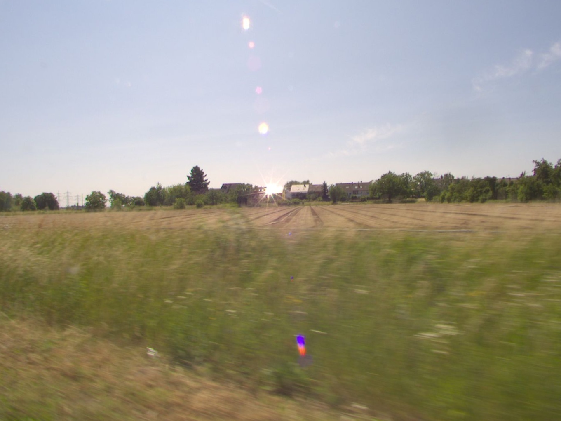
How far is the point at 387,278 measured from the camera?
5730 mm

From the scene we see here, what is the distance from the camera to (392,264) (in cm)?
596

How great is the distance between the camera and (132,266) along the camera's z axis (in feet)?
20.0

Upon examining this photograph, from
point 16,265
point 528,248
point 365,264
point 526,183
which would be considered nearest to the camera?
point 528,248

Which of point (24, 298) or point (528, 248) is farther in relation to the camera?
point (24, 298)

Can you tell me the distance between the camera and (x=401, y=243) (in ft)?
21.2

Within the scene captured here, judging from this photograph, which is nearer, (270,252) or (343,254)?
(343,254)

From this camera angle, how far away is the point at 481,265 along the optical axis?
530 cm

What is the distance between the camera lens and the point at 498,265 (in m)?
5.47

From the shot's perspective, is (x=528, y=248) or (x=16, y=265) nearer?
(x=528, y=248)

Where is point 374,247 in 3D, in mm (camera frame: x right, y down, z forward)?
(1540, 575, 6626)

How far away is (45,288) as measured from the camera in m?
6.10

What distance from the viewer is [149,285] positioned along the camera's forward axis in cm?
610

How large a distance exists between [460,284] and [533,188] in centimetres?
7611

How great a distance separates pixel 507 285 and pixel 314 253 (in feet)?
8.68

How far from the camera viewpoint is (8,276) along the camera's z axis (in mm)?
6613

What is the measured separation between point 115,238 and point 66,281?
7.87 ft

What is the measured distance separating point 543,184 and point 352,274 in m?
73.6

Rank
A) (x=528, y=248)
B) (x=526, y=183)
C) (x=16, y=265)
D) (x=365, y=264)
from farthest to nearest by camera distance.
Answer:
1. (x=526, y=183)
2. (x=16, y=265)
3. (x=365, y=264)
4. (x=528, y=248)

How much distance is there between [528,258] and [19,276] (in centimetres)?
771

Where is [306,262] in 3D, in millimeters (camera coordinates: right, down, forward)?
(404, 776, 6230)

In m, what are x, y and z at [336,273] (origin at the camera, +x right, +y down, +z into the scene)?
(0.75, 0.81, 5.41)

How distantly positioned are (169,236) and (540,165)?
75952 millimetres
